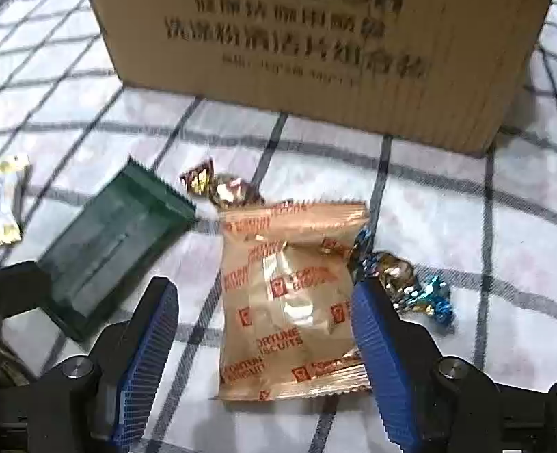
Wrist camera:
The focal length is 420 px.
[INFO] the blue-wrapped candy at (402,284) range from camera: 6.6 inches.
[INFO] the small white-and-gold bar at (6,204) distance to camera: 8.0 inches.
[INFO] depth separation the tan biscuit packet at (293,304) to the gold-wrapped candy at (221,184): 1.7 inches.
[INFO] distance camera to point (545,86): 9.6 inches.
[INFO] more distant: point (404,343) or point (167,448): Point (167,448).
